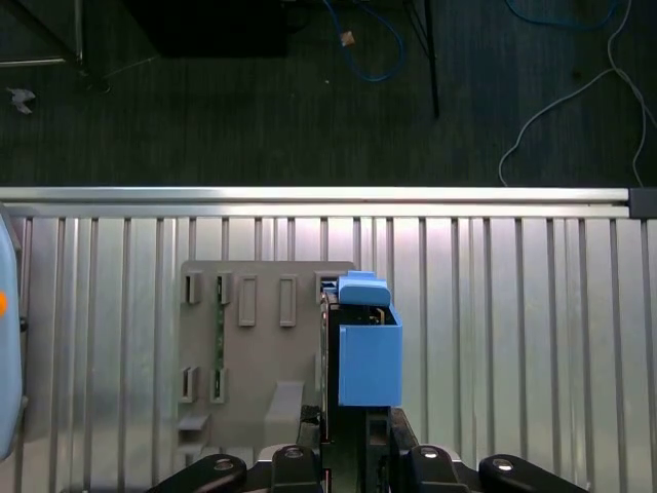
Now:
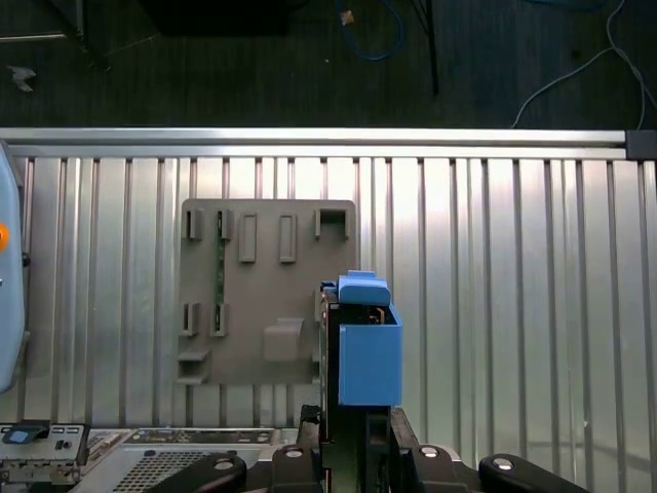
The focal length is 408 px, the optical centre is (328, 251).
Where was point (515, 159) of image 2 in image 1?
[518, 218]
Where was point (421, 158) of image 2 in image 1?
[422, 218]
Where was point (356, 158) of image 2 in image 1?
[357, 218]
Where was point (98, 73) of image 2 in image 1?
[97, 95]
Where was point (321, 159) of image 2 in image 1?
[322, 219]
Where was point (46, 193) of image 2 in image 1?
[44, 254]
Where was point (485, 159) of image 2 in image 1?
[487, 218]
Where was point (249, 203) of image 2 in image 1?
[249, 265]
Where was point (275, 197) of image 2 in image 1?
[275, 259]
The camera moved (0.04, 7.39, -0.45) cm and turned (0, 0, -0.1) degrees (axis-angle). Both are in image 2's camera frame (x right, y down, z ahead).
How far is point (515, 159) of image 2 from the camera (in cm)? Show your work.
Match in image 1: (518, 218)
Lens distortion: small
Without the rotation = (518, 218) rotated by (0, 0, 0.1) degrees = (518, 218)
Shift in y = 218 − 159 = 59 px
Pixels from centre = 218 − 251 = -33 px
Depth = (focal length × move down − pixels from centre × move ahead) ÷ shift = (408 × 7.39 − (-33) × (-0.45)) ÷ 59 = (3015.12 − 14.85) ÷ 59 = 3000.27 ÷ 59 = 50.9 cm
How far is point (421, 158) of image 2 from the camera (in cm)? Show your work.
Match in image 1: (422, 218)
Lens distortion: small
Without the rotation = (422, 218) rotated by (0, 0, 0.1) degrees = (422, 218)
Shift in y = 218 − 158 = 60 px
Pixels from centre = 218 − 251 = -33 px
Depth = (focal length × move down − pixels from centre × move ahead) ÷ shift = (408 × 7.39 − (-33) × (-0.45)) ÷ 60 = (3015.12 − 14.85) ÷ 60 = 3000.27 ÷ 60 = 50.0 cm
